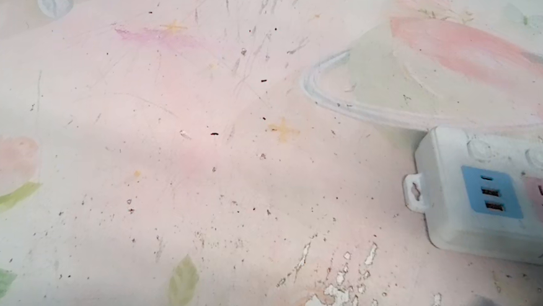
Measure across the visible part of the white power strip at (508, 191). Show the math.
Actual size ≈ 8.3 cm
Edge pixels: (497, 257), (517, 139)
Size in pixels = √((517 − 497)² + (257 − 139)²) = 120 px
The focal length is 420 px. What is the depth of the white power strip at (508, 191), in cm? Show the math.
Distance from the camera = focal length × actual size ÷ size in pixels = 420 × 8.3 ÷ 120 = 29.1 cm
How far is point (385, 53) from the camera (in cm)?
38.5
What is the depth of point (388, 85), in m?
0.36
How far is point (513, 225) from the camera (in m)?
0.26
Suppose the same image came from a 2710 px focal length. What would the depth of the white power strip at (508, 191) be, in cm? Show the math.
Distance from the camera = focal length × actual size ÷ size in pixels = 2710 × 8.3 ÷ 120 = 187.4 cm
